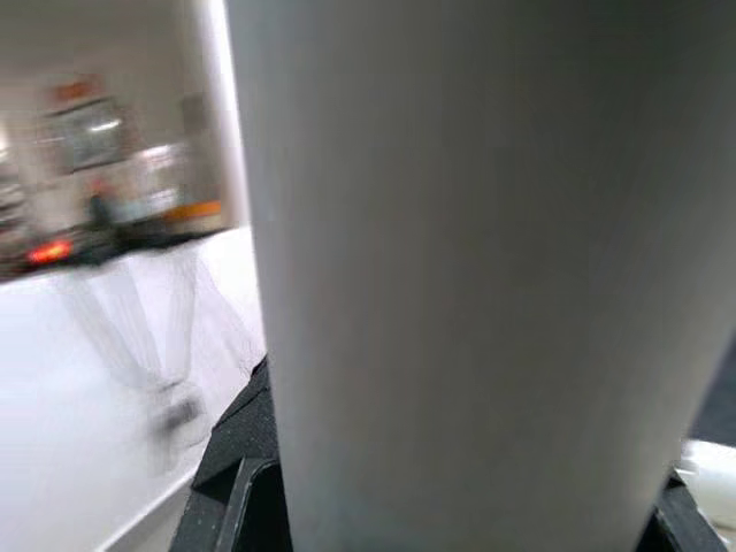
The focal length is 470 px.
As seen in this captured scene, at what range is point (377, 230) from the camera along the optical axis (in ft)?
0.15

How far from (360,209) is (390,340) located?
0.047 ft

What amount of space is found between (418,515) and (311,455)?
0.050 feet

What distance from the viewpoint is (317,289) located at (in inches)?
2.01

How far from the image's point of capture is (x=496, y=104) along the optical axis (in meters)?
0.04

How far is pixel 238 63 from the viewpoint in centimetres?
5.0

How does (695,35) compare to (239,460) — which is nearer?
(695,35)

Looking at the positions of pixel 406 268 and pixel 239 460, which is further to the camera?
pixel 239 460

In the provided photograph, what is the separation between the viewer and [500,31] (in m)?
0.04

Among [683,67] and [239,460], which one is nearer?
[683,67]

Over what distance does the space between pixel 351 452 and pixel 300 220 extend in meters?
0.03

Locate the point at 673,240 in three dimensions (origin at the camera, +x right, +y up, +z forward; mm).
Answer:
(30, 3, 46)

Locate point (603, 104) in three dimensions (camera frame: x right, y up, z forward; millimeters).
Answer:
(21, 15, 43)

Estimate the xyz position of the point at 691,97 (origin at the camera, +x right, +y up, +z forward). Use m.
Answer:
(0.030, 0.016, 0.044)

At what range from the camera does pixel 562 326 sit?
4.7 centimetres

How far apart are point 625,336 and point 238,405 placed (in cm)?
6.4

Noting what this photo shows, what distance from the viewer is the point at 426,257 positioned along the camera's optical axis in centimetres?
4.6

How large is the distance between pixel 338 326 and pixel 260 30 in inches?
1.23

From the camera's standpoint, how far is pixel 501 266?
46 mm

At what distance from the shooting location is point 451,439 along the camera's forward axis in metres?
0.05
